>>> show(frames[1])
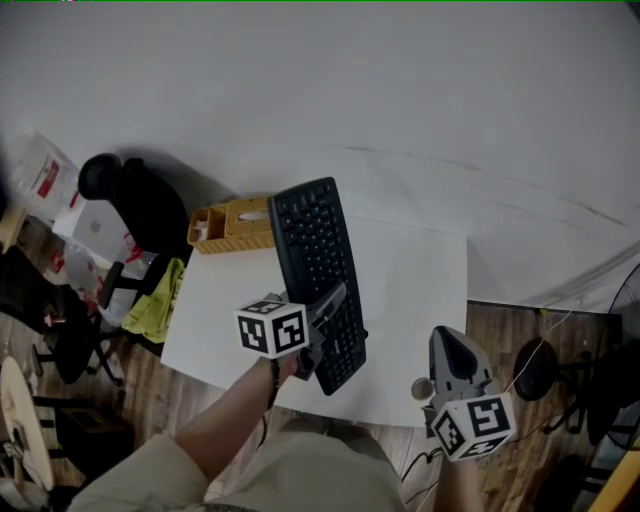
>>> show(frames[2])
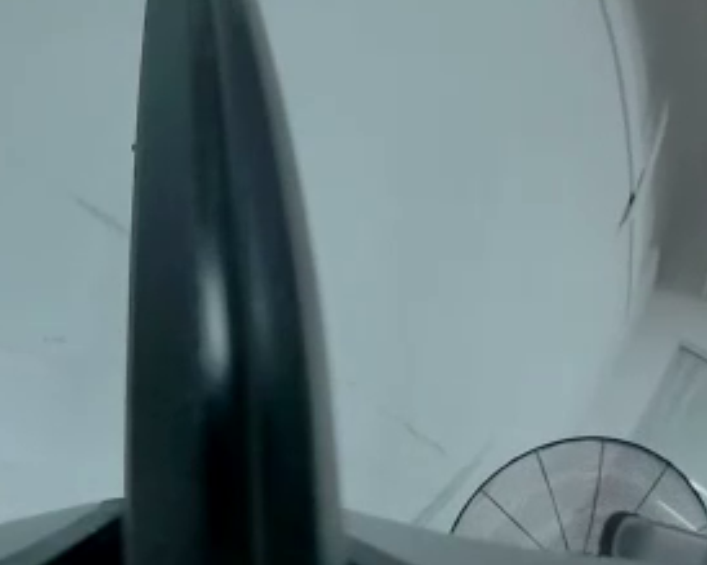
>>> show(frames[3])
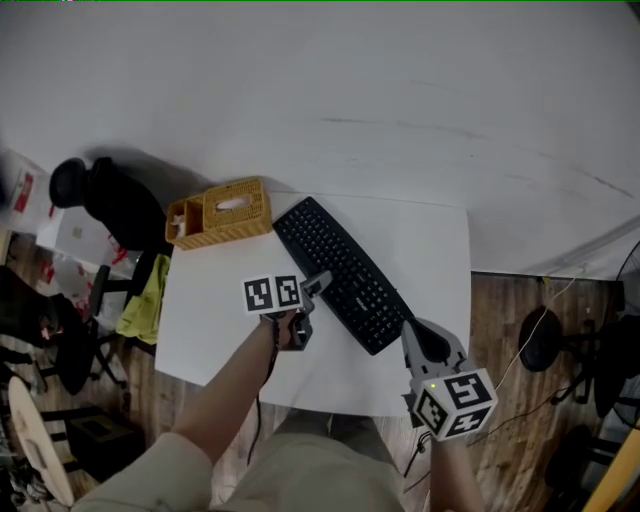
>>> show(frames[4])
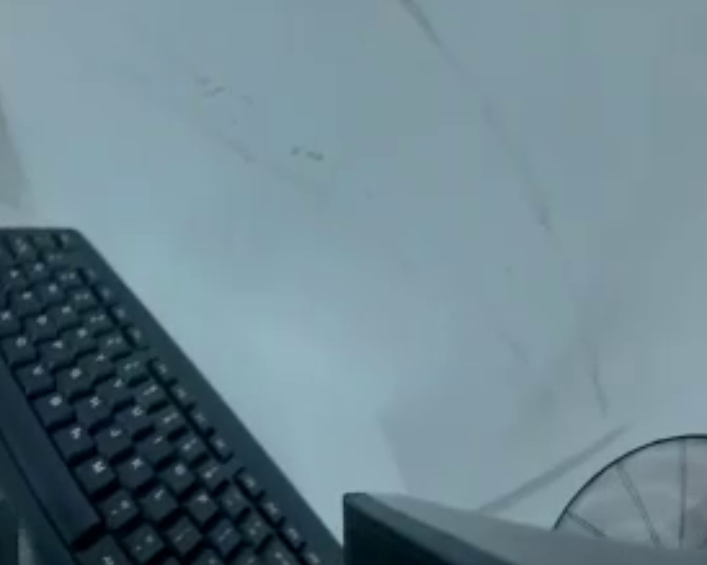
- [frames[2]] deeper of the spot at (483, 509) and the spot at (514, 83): The spot at (483, 509).
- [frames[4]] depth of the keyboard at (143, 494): 0.15 m.
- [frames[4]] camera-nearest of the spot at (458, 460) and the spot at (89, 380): The spot at (89, 380).
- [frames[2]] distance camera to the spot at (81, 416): 0.33 m.
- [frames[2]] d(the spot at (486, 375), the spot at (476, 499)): 0.42 m.
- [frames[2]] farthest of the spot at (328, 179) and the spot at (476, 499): The spot at (476, 499).
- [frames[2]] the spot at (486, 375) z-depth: 0.97 m.
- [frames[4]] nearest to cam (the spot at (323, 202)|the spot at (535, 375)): The spot at (323, 202).
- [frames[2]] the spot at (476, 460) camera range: 1.22 m.
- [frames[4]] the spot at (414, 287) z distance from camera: 0.44 m.
